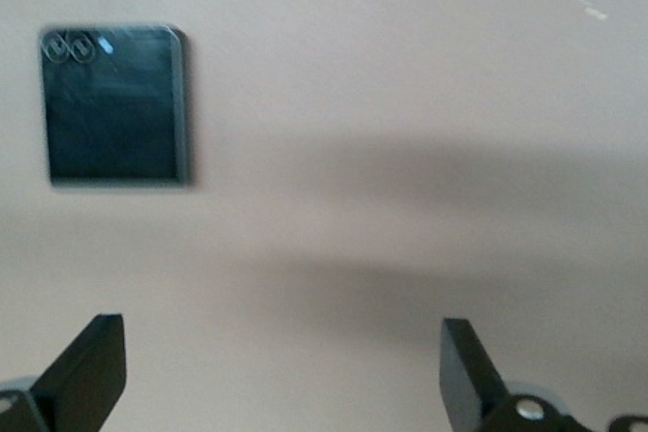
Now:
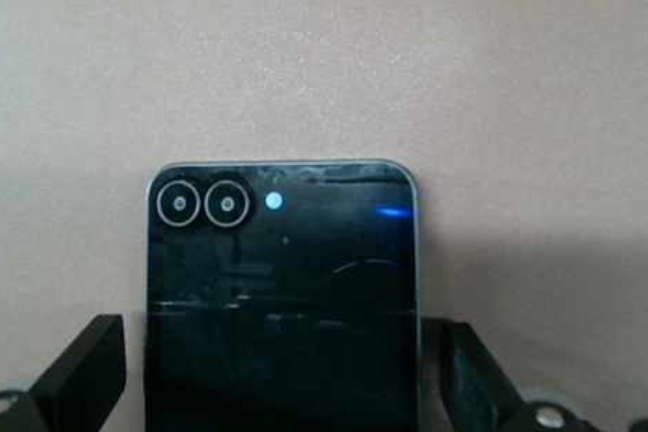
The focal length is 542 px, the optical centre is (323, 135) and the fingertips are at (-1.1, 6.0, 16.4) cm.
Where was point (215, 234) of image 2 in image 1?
[78, 66]
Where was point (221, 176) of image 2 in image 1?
[77, 33]
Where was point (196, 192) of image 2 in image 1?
[64, 41]
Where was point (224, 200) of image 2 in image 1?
[80, 47]
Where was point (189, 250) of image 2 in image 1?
[64, 75]
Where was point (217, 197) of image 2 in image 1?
[76, 45]
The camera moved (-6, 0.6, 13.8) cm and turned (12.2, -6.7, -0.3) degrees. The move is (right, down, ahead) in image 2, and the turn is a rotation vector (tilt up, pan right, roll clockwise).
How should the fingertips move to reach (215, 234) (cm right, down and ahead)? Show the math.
In image 1: (78, 66)
Lens distortion: small
Without the rotation = (78, 66) rotated by (-12.2, 6.7, 0.3) degrees = (152, 181)
Disparity in x = 152 − 215 = -63 px
Pixels from centre = 152 − 323 = -171 px
Depth = (focal length × move right − pixels from centre × move ahead) ÷ disparity = (542 × (-6) − (-171) × 13.8) ÷ (-63) = (-3252 − (-2359.8)) ÷ (-63) = -892.2 ÷ (-63) = 14.2 cm
Right of the camera = (x − centre x) × depth ÷ focal length = (215 − 323) × 14.2 ÷ 542 = -2.8 cm
Down from the camera = (y − centre y) × depth ÷ focal length = (234 − 135) × 14.2 ÷ 542 = 2.6 cm
Offset = (right, down, depth) − fingertips = (-2.8, 2.6, 14.2) − (-1.1, 6.0, 16.4) = (-1.7, -3.4, -2.2) cm
Is that point where the fingertips would close? no
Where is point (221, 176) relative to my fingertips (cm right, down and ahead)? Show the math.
In image 1: (77, 33)
Lens distortion: small
Without the rotation = (77, 33) rotated by (-12.2, 6.7, 0.3) degrees = (154, 151)
Disparity in x = 154 − 221 = -67 px
Pixels from centre = 154 − 323 = -169 px
Depth = (focal length × move right − pixels from centre × move ahead) ÷ disparity = (542 × (-6) − (-169) × 13.8) ÷ (-67) = (-3252 − (-2332.2)) ÷ (-67) = -919.8 ÷ (-67) = 13.7 cm
Right of the camera = (x − centre x) × depth ÷ focal length = (221 − 323) × 13.7 ÷ 542 = -2.6 cm
Down from the camera = (y − centre y) × depth ÷ focal length = (176 − 135) × 13.7 ÷ 542 = 1.0 cm
Offset = (right, down, depth) − fingertips = (-2.6, 1.0, 13.7) − (-1.1, 6.0, 16.4) = (-1.5, -5.0, -2.7) cm
Is that point where the fingertips would close? no
